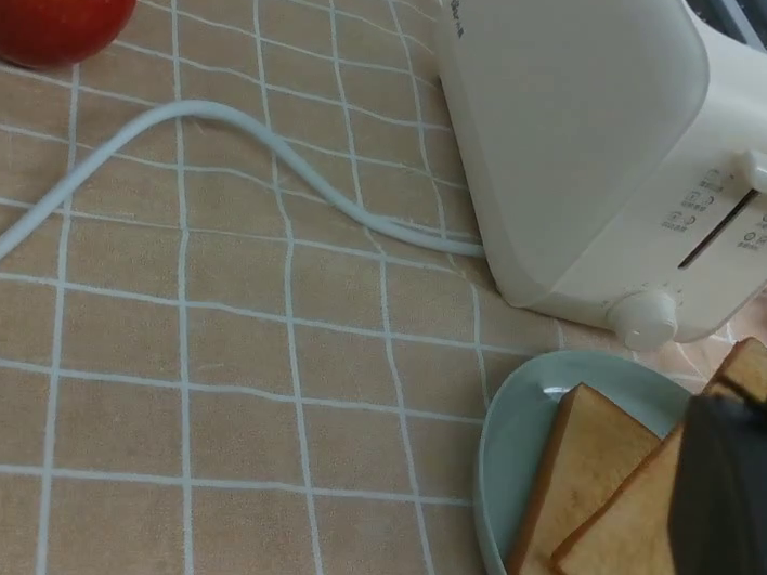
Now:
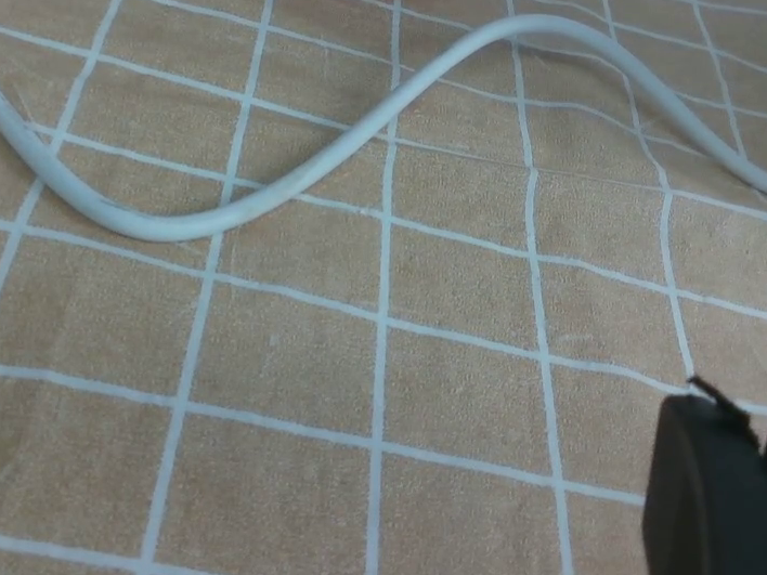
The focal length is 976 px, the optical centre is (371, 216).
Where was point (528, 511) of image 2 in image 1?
[162, 505]
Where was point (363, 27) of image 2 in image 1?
[44, 108]
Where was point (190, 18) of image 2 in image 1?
out of view
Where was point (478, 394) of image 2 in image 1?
[129, 421]
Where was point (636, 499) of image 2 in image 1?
[244, 484]
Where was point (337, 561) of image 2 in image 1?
[15, 560]
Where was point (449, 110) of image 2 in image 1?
[117, 182]
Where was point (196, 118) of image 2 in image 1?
out of view
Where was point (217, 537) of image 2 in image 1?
out of view
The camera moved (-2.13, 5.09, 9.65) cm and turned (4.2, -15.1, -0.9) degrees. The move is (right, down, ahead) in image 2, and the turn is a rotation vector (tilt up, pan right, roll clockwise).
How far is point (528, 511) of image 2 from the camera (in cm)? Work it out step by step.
Same point in image 1: (162, 505)
Lens distortion: small
With the camera's turn undone = (162, 505) rotated by (-4.2, 15.1, 0.9) degrees = (416, 576)
Disparity in x = 416 - 528 = -112 px
Pixels from centre = 416 - 371 = 45 px
Depth = (focal length * move right - pixels from centre * move ahead) / disparity = (976 * (-2.13) - 45 * 9.65) / (-112) = (-2078.88 - 434.25) / (-112) = -2513.13 / (-112) = 22.4 cm
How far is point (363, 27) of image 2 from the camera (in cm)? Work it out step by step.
Same point in image 1: (44, 108)
Lens distortion: small
With the camera's turn undone = (44, 108) rotated by (-4.2, 15.1, 0.9) degrees = (315, 181)
Disparity in y = 181 - 27 = 154 px
Pixels from centre = 181 - 216 = -35 px
Depth = (focal length * move down - pixels from centre * move ahead) / disparity = (976 * 5.09 - (-35) * 9.65) / 154 = (4967.84 - (-337.75)) / 154 = 5305.59 / 154 = 34.5 cm
